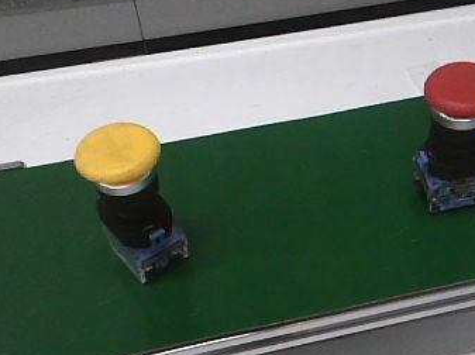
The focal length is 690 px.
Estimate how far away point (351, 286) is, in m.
0.349
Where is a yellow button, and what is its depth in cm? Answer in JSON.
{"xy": [117, 152], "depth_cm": 30.4}
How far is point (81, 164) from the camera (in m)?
0.302
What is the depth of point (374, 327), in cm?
35.6
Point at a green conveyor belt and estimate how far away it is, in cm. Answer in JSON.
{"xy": [4, 288], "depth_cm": 35.5}
